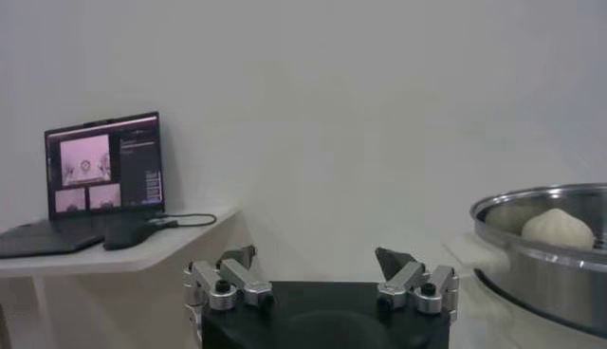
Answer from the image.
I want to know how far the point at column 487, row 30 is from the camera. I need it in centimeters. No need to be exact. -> 65
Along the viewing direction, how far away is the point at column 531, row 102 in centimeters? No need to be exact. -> 64
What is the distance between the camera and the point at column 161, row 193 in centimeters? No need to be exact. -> 81
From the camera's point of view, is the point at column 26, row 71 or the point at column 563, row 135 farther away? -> point at column 26, row 71
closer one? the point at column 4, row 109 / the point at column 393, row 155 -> point at column 393, row 155
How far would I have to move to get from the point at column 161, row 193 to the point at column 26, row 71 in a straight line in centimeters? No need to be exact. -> 59
